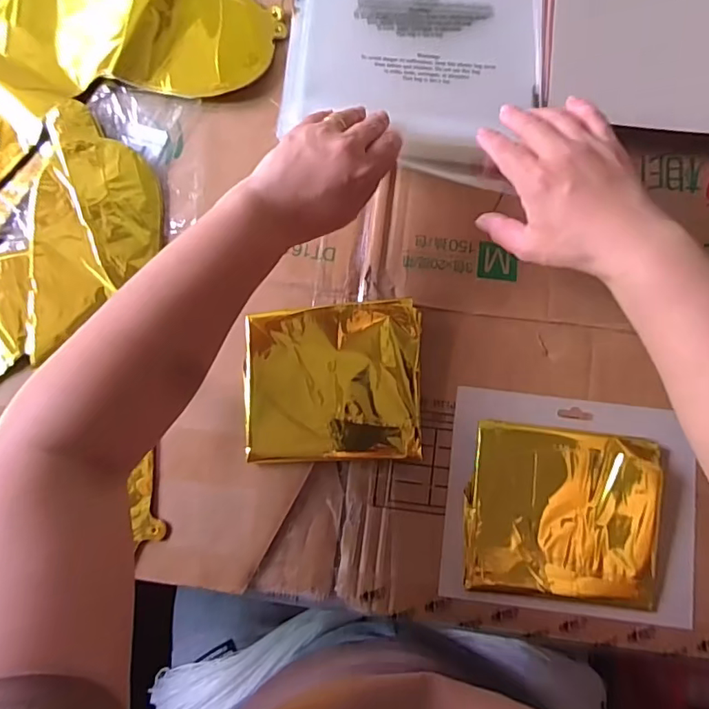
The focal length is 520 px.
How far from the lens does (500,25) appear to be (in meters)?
0.463

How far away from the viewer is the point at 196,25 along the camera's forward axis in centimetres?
49.0

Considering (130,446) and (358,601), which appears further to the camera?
(358,601)

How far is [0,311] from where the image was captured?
45.0cm

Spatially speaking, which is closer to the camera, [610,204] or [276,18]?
[610,204]

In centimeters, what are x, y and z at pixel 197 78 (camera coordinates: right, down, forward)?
(-14.7, -25.8, 48.8)

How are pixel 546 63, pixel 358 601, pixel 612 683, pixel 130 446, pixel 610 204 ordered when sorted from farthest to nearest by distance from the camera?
pixel 612 683
pixel 546 63
pixel 358 601
pixel 610 204
pixel 130 446

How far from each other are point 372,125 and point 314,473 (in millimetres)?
275

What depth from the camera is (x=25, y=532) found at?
24.7 cm

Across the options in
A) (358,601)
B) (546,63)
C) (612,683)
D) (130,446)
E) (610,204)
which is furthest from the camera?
(612,683)

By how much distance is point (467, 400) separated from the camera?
430 millimetres

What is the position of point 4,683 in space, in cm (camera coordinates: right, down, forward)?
(-13.6, 12.8, 19.9)

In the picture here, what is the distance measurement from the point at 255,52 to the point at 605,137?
323 millimetres

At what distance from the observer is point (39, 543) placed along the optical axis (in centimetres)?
24.7

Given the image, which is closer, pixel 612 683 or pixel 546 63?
pixel 546 63

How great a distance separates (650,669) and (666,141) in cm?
72.4

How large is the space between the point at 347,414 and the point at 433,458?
0.079m

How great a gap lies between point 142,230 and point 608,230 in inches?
14.59

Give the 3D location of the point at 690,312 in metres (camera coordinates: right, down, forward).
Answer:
(0.203, -0.025, 0.316)

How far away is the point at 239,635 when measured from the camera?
540mm

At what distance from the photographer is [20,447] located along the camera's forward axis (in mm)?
256

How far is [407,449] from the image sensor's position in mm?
422

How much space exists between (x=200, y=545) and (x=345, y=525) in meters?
0.117
